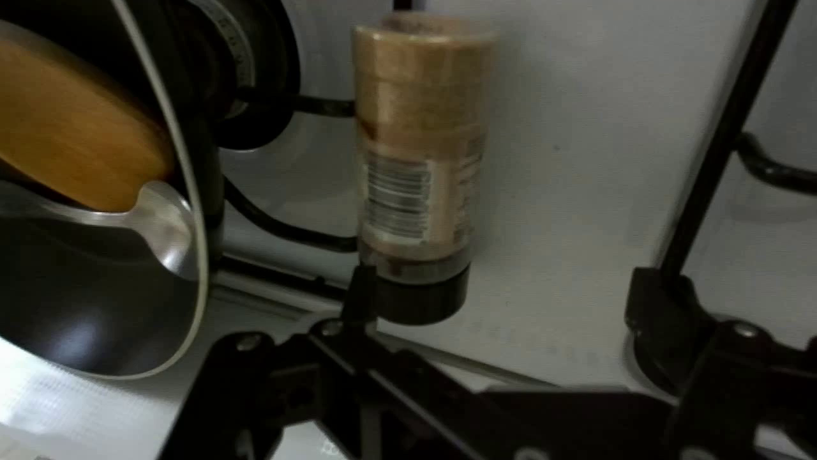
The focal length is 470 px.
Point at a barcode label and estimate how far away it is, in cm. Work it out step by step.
Position in the image: (398, 179)
Edges: (365, 197), (428, 200)
Size in the image = √((428 − 365)² + (200 − 197)²) = 63 px
Real size ≈ 2.3 cm
Depth = focal length × real size / size in the image = 470 × 2.3 / 63 = 17.2 cm
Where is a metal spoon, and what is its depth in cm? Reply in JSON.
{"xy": [160, 216], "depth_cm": 19.0}
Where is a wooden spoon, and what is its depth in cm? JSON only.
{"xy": [83, 141], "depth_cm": 17.9}
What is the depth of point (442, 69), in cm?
13.5
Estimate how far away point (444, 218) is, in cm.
16.6
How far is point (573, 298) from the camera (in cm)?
20.6
